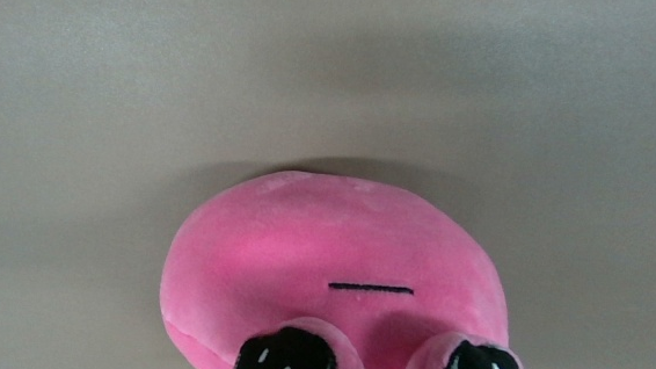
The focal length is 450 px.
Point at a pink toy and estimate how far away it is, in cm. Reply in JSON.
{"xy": [318, 294], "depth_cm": 18.5}
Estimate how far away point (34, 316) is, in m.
0.332
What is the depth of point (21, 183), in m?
0.292
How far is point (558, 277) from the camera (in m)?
0.329
